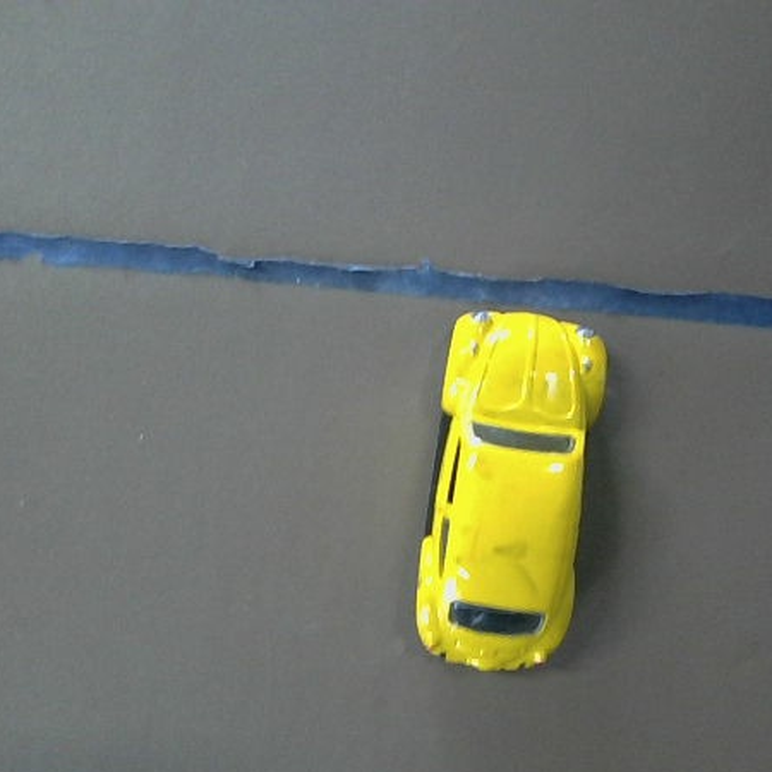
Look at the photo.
Prompt: the yellow beetle toy car, width
Answer in centimetres. Round it. Use a full sentence.
Response: The yellow beetle toy car has a width of 4 cm.

Prompt: Length of the yellow beetle toy car (longest side), in centimetres? Round it. Use a full sentence.
Response: The estimate for the length of the yellow beetle toy car is 10 cm.

